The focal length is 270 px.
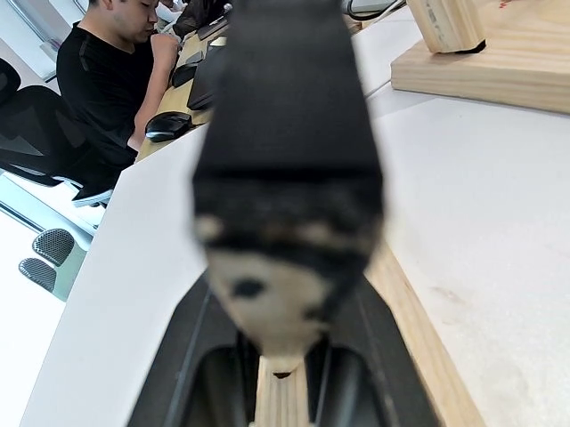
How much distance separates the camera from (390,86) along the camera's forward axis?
284 mm

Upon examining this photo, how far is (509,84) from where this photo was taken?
0.613 ft

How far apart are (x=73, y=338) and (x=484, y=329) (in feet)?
1.050

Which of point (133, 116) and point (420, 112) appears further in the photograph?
point (133, 116)

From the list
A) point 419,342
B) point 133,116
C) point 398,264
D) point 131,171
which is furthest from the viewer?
point 133,116

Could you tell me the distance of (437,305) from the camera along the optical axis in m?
0.136

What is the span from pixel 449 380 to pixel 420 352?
0.045 ft

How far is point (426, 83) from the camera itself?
0.242 m

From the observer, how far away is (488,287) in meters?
0.132

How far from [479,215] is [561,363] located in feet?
0.258

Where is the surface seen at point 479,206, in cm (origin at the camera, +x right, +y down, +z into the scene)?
(11.6, -0.8, 16.0)

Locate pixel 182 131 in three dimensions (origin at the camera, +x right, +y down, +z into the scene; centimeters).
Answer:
(-19.0, -16.7, 51.0)

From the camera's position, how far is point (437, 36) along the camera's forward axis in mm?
216

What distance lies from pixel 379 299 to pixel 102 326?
0.269 m

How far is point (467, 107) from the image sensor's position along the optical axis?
0.714 ft

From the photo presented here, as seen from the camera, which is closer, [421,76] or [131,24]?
[421,76]

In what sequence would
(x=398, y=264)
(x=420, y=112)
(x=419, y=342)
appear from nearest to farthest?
(x=419, y=342), (x=398, y=264), (x=420, y=112)

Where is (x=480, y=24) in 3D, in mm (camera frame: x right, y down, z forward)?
(149, -147, 201)

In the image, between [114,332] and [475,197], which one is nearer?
[475,197]

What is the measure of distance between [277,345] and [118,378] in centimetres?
20.0

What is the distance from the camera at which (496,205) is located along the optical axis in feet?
0.512

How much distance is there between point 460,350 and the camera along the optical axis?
12.1 centimetres

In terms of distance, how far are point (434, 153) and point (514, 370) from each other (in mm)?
146
